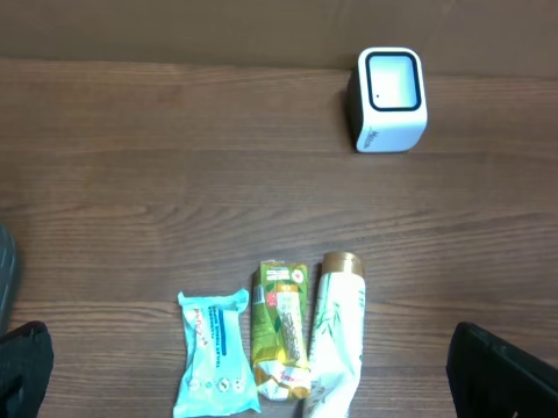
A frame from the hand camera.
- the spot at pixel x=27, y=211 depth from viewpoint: 0.435 metres
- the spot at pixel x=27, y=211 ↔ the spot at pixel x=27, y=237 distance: 0.035 metres
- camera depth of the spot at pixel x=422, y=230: 0.507 metres
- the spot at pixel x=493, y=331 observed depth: 0.462 metres
